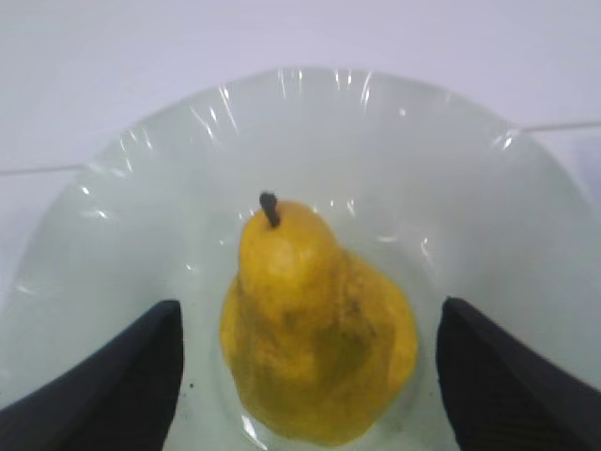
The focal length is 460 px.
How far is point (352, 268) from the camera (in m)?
0.154
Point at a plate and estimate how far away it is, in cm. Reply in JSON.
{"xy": [426, 183], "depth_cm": 21.1}
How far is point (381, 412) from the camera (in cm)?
15.8
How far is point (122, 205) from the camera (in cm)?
19.5
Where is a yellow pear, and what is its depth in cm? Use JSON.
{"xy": [317, 333], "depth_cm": 13.9}
